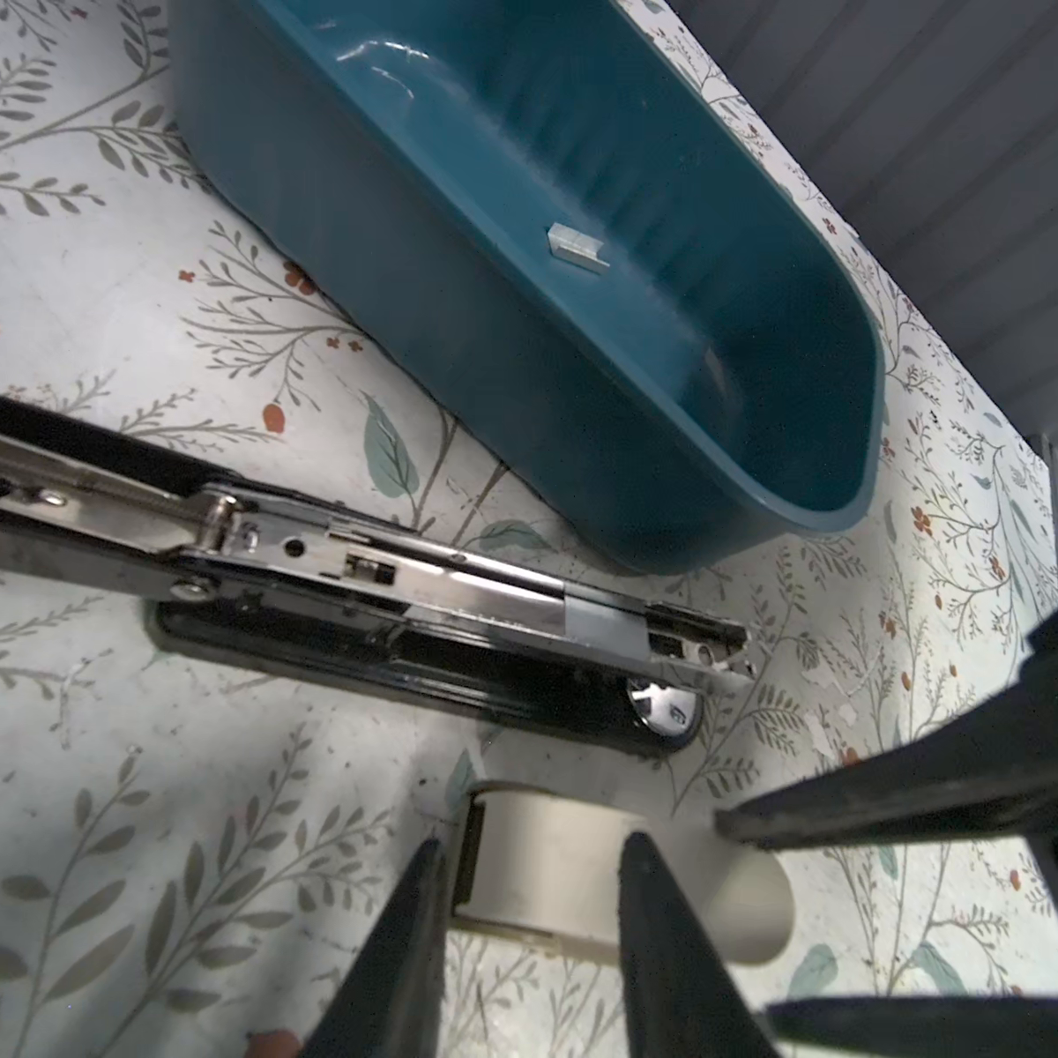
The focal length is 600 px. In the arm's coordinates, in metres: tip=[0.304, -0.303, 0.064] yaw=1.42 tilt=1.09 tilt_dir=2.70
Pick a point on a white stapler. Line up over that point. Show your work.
White stapler: at (546, 880)
Where the gripper would land: (456, 880)
Offset right in the picture ~ 0.014 m
Offset up in the picture ~ 0.000 m
Picture right, in the arm's axes = (cos(yaw), sin(yaw)) = (cos(1.42), sin(1.42)) = (0.150, 0.989)
Picture up, in the arm's axes = (-sin(yaw), cos(yaw)) = (-0.989, 0.150)
Move = offset right * picture right + offset up * picture up = 0.014 * (0.150, 0.989) + 0.000 * (-0.989, 0.150) = (0.002, 0.014) m
New position = tip + move = (0.304, -0.303) + (0.002, 0.014) = (0.306, -0.289) m
Length of the move = sqrt(0.002**2 + 0.014**2) = 0.014 m
Lined up before moving (within 0.02 m)? 0.014 < 0.02, so yes
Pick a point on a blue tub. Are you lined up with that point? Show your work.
Blue tub: at (345, 275)
Where the gripper would land: (456, 880)
Offset right in the picture ~ -0.044 m
Offset up in the picture ~ 0.138 m
Picture right, in the arm's axes = (cos(yaw), sin(yaw)) = (cos(1.42), sin(1.42)) = (0.150, 0.989)
Picture up, in the arm's axes = (-sin(yaw), cos(yaw)) = (-0.989, 0.150)
Move = offset right * picture right + offset up * picture up = -0.044 * (0.150, 0.989) + 0.138 * (-0.989, 0.150) = (-0.143, -0.023) m
New position = tip + move = (0.304, -0.303) + (-0.143, -0.023) = (0.161, -0.326) m
Length of the move = sqrt((-0.143)**2 + (-0.023)**2) = 0.145 m
Lined up (within 0.02 m)? 0.145 >= 0.02, so no
